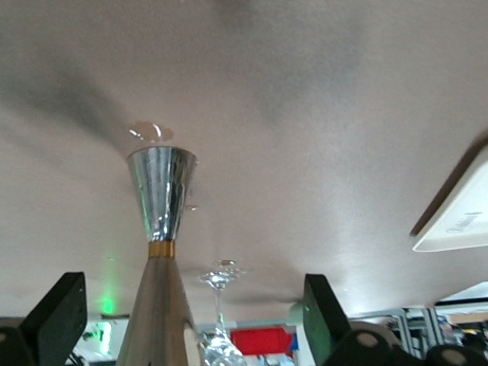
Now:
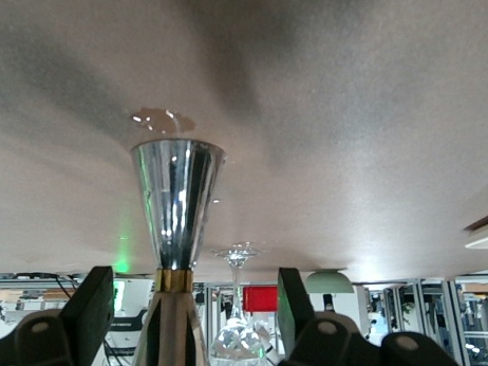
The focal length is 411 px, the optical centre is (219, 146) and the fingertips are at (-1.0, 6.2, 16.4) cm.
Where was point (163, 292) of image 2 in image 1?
[152, 259]
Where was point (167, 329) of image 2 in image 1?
[158, 299]
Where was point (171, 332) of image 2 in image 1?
[162, 305]
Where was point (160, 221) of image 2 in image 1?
[149, 206]
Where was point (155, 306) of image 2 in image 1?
[144, 275]
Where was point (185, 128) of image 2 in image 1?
[166, 137]
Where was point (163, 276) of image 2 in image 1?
[152, 253]
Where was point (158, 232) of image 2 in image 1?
[148, 214]
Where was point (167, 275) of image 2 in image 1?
[155, 246]
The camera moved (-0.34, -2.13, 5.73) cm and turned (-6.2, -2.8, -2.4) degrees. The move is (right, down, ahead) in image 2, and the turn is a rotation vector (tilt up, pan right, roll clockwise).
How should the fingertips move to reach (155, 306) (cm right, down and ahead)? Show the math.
In image 1: (144, 275)
Lens distortion: small
Corrected for the turn = (144, 275) rotated by (6.2, 2.8, 2.4) degrees = (162, 224)
Shift in y = 224 - 306 = -82 px
Pixels from centre = 224 - 146 = 78 px
Depth = (focal length * move down - pixels from centre * move ahead) / shift = (411 * (-2.13) - 78 * 5.73) / (-82) = (-875.43 - 446.94) / (-82) = -1322.37 / (-82) = 16.1 cm
Right of the camera = (x - centre x) * depth / focal length = (155 - 219) * 16.1 / 411 = -2.5 cm
Down from the camera = (y - centre y) * depth / focal length = (306 - 146) * 16.1 / 411 = 6.3 cm
From the fingertips = (right, down, depth) - fingertips = (-2.5, 6.3, 16.1) - (-1.0, 6.2, 16.4) = (-1.5, 0.1, -0.3) cm
Would closing now pinch that exact spot? yes
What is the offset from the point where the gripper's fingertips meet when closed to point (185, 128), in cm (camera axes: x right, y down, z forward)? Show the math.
In image 1: (166, 137)
Lens distortion: small
Corrected for the turn = (166, 137) rotated by (6.2, 2.8, 2.4) degrees = (187, 91)
Shift in y = 91 - 128 = -37 px
Pixels from centre = 91 - 146 = -55 px
Depth = (focal length * move down - pixels from centre * move ahead) / shift = (411 * (-2.13) - (-55) * 5.73) / (-37) = (-875.43 - (-315.15)) / (-37) = -560.28 / (-37) = 15.1 cm
Right of the camera = (x - centre x) * depth / focal length = (185 - 219) * 15.1 / 411 = -1.2 cm
Down from the camera = (y - centre y) * depth / focal length = (128 - 146) * 15.1 / 411 = -0.7 cm
From the fingertips = (right, down, depth) - fingertips = (-1.2, -0.7, 15.1) - (-1.0, 6.2, 16.4) = (-0.2, -6.9, -1.3) cm
Would closing now pinch that exact spot? no
